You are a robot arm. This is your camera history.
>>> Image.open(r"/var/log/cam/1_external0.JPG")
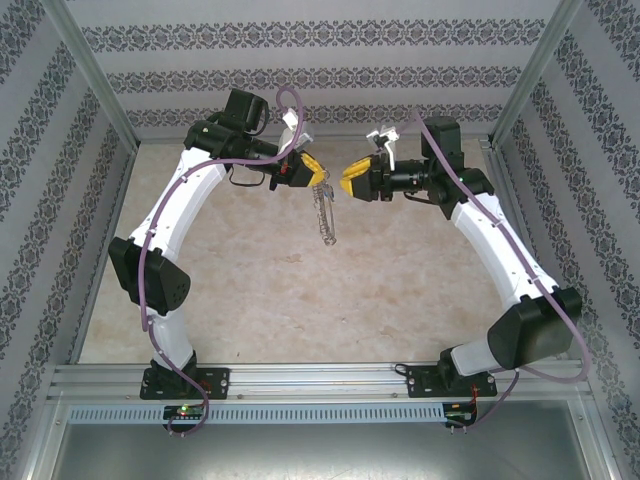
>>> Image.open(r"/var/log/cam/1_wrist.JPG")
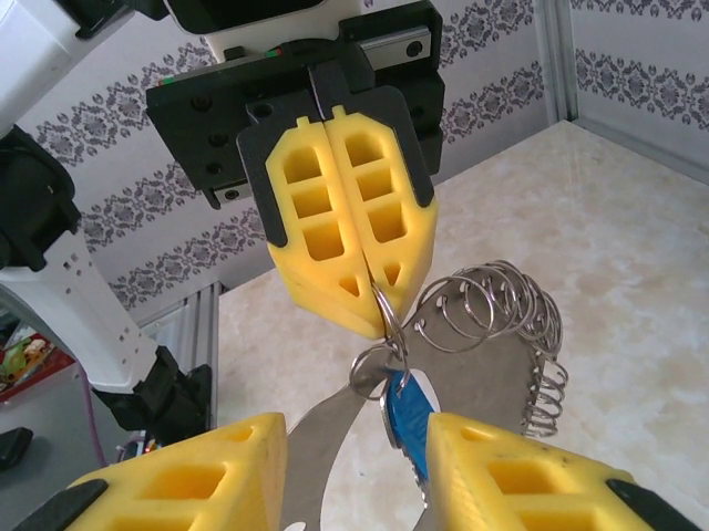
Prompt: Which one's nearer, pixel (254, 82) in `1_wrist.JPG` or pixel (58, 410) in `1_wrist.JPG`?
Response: pixel (254, 82) in `1_wrist.JPG`

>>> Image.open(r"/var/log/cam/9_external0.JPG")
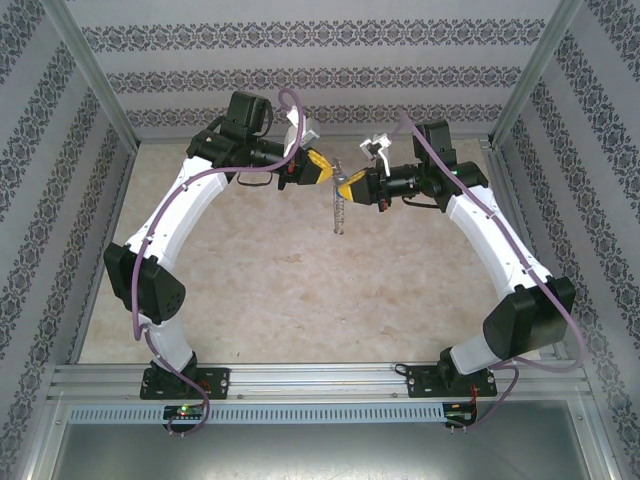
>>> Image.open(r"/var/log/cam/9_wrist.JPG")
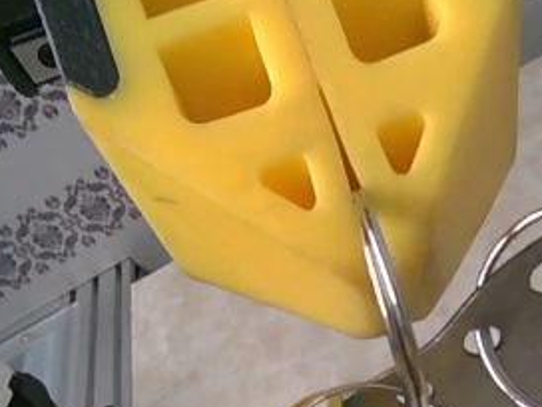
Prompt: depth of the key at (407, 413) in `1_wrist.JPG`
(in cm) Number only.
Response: 13.2

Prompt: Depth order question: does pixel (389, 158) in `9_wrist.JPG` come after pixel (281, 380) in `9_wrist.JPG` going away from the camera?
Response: no

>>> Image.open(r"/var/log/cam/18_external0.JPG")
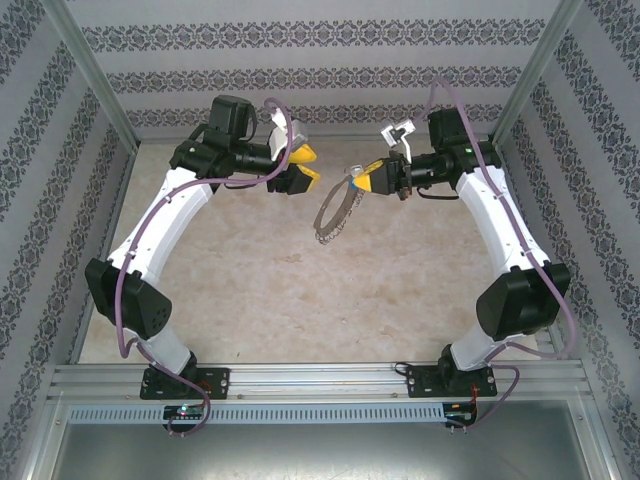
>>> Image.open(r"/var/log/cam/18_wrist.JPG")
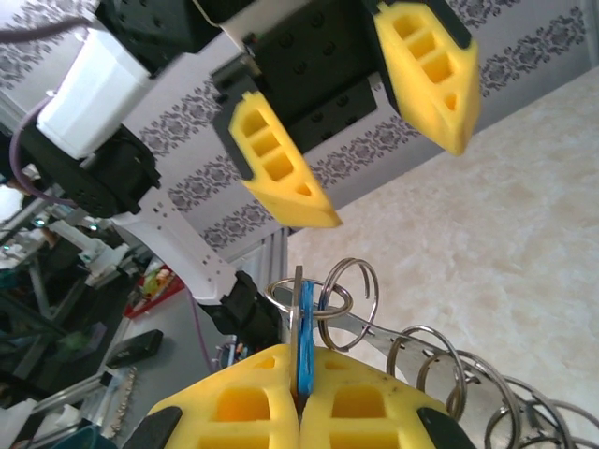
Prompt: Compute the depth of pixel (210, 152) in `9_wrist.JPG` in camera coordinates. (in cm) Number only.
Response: 8.4

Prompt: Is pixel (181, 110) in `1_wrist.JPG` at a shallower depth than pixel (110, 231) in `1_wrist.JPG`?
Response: yes

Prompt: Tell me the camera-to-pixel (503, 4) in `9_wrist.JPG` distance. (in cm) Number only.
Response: 8.5

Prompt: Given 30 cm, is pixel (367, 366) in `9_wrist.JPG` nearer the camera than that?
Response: no

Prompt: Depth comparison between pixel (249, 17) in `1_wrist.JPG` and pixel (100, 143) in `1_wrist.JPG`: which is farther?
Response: pixel (100, 143) in `1_wrist.JPG`

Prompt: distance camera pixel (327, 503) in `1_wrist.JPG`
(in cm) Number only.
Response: 44.3

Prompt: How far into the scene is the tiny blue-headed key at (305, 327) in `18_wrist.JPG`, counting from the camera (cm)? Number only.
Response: 7.5

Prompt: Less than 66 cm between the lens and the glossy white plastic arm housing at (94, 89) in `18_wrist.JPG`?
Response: yes

